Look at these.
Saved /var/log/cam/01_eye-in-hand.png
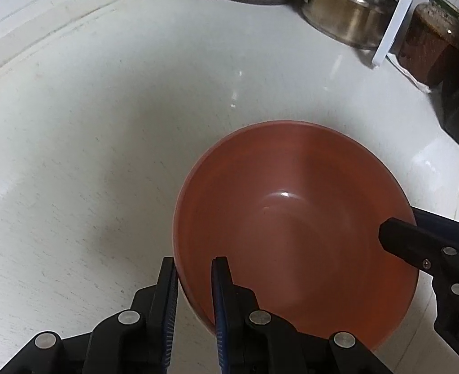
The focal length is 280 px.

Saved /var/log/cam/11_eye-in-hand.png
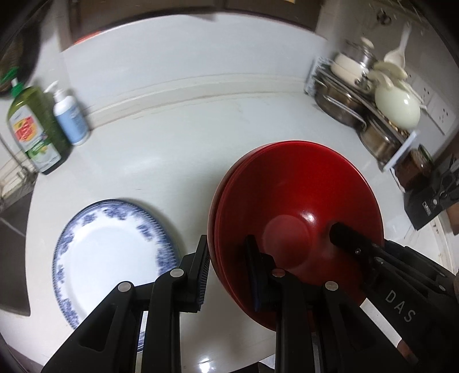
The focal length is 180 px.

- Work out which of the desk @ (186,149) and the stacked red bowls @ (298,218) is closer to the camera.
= stacked red bowls
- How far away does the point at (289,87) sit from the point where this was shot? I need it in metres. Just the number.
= 0.495
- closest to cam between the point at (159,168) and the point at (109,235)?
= point at (109,235)
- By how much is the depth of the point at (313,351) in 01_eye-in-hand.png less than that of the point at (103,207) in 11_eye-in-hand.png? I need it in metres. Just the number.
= 0.151
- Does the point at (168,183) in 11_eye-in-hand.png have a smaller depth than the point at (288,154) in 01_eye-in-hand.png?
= Nope.
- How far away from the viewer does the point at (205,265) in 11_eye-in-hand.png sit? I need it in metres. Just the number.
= 0.088
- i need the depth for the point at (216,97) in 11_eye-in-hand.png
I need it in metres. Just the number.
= 0.439
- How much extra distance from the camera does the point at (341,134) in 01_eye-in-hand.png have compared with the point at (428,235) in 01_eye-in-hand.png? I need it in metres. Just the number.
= 0.049
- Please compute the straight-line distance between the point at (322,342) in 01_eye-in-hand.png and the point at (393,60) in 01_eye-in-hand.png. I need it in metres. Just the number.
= 0.444
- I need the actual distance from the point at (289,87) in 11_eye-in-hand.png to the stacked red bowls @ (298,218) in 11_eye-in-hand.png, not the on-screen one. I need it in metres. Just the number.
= 0.537
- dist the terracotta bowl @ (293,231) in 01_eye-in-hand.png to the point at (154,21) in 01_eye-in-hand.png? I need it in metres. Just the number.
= 0.335
